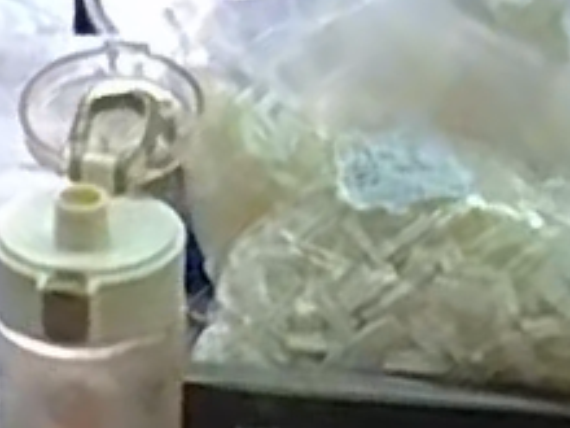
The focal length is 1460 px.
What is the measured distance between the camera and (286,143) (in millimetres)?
641

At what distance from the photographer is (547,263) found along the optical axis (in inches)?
24.04

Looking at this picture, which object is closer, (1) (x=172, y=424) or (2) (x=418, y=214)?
(1) (x=172, y=424)

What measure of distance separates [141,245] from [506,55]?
0.228 metres

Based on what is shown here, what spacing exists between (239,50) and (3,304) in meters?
0.236

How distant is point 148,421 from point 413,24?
0.225 metres

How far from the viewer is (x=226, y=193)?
66.4 centimetres

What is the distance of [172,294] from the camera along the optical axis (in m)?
0.512

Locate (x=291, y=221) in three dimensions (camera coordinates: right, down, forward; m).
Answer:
(0.003, 0.004, 0.638)

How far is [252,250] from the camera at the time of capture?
2.089ft

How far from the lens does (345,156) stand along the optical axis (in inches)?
24.62

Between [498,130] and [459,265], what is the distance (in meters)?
0.093

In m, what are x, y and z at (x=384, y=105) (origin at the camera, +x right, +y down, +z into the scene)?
(0.047, -0.052, 0.706)

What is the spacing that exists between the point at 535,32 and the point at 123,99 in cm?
18.5

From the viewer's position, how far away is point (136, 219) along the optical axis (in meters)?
0.500

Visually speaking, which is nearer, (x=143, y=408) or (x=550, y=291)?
(x=143, y=408)

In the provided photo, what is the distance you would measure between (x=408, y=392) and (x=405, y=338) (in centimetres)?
2.3

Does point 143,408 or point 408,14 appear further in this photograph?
point 408,14

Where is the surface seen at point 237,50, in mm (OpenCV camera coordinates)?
(-23, -76, 685)

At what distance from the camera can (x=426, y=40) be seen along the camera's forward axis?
656 millimetres

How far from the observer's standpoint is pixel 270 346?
0.619 m
